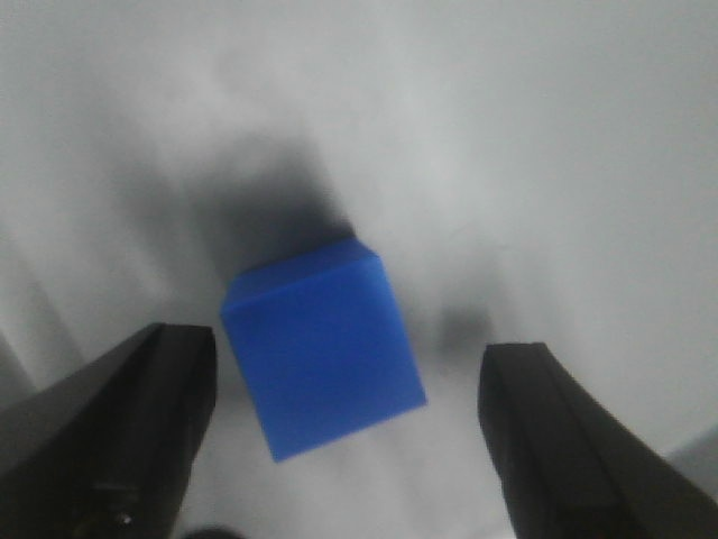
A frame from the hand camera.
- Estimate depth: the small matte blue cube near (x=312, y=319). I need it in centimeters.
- 11.9 centimeters from the camera.
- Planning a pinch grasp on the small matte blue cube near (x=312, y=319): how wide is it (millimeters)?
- Close to 36 millimeters.
